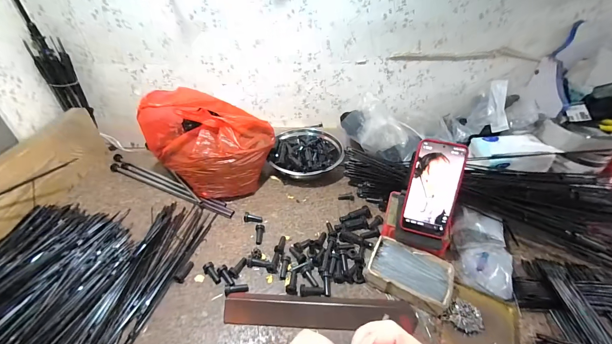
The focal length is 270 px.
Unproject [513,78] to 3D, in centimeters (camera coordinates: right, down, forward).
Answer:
(56.6, -25.6, 74.5)

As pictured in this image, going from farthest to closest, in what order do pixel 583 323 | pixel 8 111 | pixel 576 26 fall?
pixel 576 26, pixel 8 111, pixel 583 323

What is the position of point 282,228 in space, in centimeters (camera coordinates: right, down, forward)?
(-5.0, 11.8, 56.8)

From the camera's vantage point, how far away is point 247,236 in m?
0.552

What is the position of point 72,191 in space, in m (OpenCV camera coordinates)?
(-0.544, 0.046, 0.634)

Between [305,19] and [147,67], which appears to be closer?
[305,19]

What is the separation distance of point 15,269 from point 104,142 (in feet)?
1.456

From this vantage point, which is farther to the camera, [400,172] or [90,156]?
[90,156]

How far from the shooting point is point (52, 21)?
0.619m

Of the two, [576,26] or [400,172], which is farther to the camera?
[576,26]

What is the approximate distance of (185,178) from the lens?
2.021 ft

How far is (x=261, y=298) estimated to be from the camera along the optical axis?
0.441 meters

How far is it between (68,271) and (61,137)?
1.143 ft

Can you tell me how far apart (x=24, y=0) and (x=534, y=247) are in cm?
118.0

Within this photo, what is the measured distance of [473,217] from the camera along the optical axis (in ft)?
1.726

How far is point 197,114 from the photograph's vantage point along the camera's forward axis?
0.590m

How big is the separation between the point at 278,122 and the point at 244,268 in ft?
1.443

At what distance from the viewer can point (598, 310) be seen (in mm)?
435

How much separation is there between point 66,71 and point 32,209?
34.2 centimetres

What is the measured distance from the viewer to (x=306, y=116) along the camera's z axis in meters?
0.795

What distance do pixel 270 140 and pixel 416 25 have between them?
1.447ft

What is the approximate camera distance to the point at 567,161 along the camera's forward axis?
2.160 feet

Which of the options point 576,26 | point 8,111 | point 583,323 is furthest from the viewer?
point 576,26
